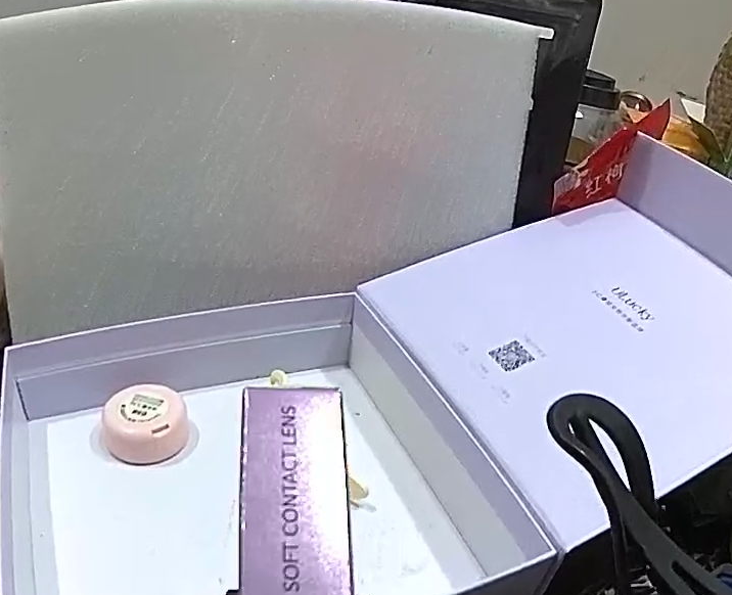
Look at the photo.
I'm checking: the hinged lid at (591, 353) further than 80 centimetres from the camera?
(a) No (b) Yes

(a)

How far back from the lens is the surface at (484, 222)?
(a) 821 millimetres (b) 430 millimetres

(b)

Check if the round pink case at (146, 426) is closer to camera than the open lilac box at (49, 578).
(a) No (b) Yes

(a)

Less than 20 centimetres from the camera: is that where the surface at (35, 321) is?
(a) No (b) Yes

(a)

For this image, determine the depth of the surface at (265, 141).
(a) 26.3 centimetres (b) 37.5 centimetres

(b)

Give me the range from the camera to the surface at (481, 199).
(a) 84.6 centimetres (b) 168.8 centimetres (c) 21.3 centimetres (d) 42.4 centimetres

(d)

